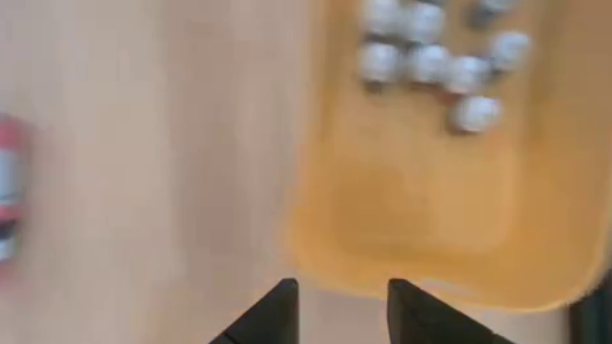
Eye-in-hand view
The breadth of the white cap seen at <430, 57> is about 24 millimeters.
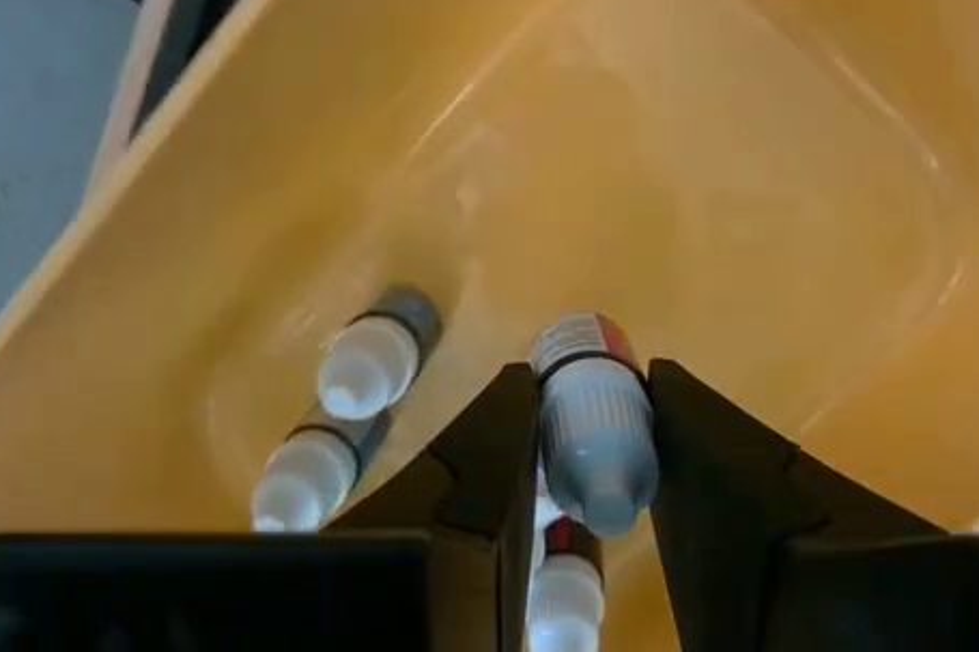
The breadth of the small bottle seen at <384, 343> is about 17 millimeters.
